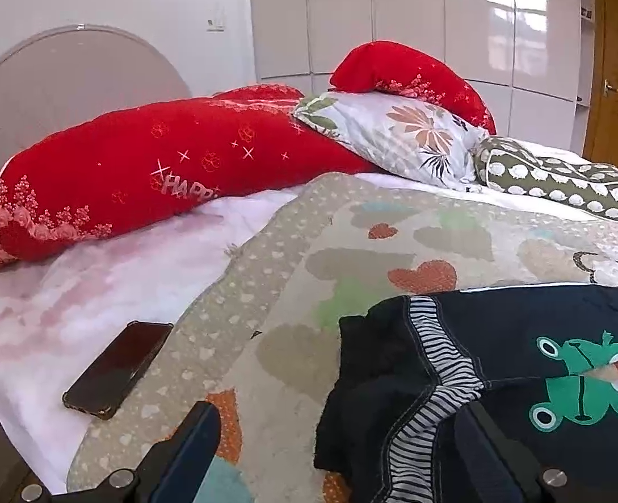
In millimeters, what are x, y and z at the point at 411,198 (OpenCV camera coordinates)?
(191, -104, 639)

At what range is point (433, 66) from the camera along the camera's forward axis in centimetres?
76.1

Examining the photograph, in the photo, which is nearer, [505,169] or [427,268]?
[427,268]

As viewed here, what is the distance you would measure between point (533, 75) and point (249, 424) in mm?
2220

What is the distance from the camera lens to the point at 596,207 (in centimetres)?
57.3

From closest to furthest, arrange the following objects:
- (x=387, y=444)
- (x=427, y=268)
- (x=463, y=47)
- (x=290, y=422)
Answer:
(x=387, y=444)
(x=290, y=422)
(x=427, y=268)
(x=463, y=47)

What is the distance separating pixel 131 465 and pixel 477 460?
10.66 inches

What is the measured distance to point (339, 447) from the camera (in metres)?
0.223

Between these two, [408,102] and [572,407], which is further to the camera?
[408,102]

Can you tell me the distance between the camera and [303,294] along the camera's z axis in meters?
0.421

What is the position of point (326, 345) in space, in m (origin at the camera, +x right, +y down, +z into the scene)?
(0.017, 0.095, 0.343)

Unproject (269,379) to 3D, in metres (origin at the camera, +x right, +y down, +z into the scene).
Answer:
(-0.038, 0.118, 0.309)

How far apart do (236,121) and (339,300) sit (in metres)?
0.466

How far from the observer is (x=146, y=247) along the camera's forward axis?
59.8cm

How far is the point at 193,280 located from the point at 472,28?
6.765 feet

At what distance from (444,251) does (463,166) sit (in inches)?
14.74

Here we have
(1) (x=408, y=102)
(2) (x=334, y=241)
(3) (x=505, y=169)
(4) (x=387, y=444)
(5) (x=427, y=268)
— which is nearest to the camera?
(4) (x=387, y=444)

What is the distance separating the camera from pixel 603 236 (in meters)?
0.501

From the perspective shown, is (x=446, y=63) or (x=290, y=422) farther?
(x=446, y=63)

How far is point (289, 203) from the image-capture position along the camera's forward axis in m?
0.623

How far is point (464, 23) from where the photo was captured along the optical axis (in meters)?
1.580

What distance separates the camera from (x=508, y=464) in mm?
63

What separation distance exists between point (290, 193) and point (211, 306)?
0.348 meters
